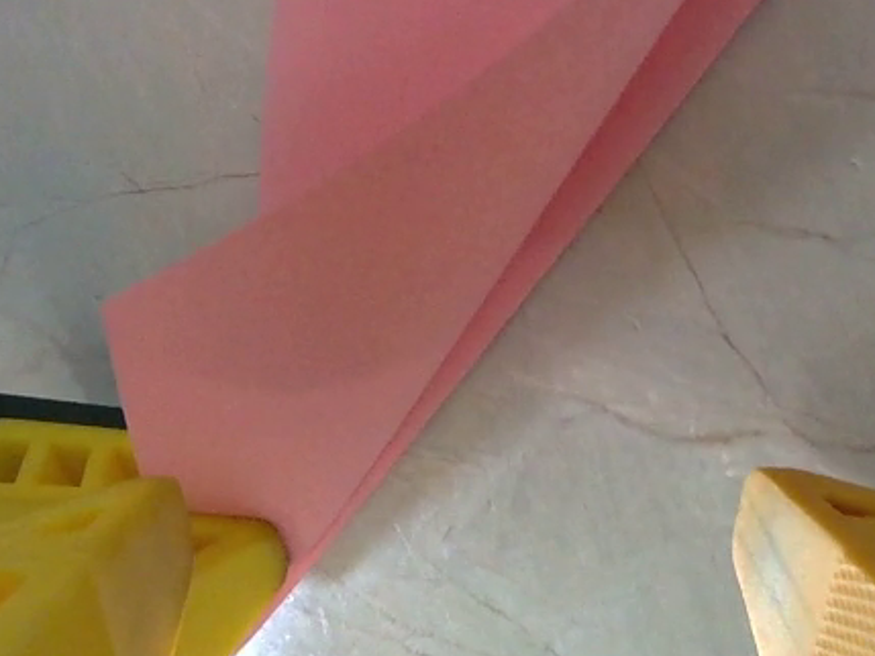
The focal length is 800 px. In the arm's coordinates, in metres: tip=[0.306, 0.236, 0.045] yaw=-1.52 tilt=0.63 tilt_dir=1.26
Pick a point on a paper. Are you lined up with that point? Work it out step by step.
Paper: pixel (504, 1)
Going straight down, the gripper lands at: (586, 404)
Gap right in the picture ≈ -0.011 m
Gap up in the picture ≈ 0.059 m
Picture right, in the arm's axes = (cos(yaw), sin(yaw)) = (cos(-1.52), sin(-1.52)) = (0.051, -0.999)
Picture up, in the arm's axes = (-sin(yaw), cos(yaw)) = (0.999, 0.051)
Move = gap right × picture right + gap up × picture up = -0.011 × (0.051, -0.999) + 0.059 × (0.999, 0.051) = (0.058, 0.014) m
Goal = tip + move = (0.306, 0.236) + (0.058, 0.014) = (0.364, 0.250) m
Length of the move = √(0.058² + 0.014²) = 0.060 m
Lined up (within 0.02 m)? 0.060 ≥ 0.02, so no
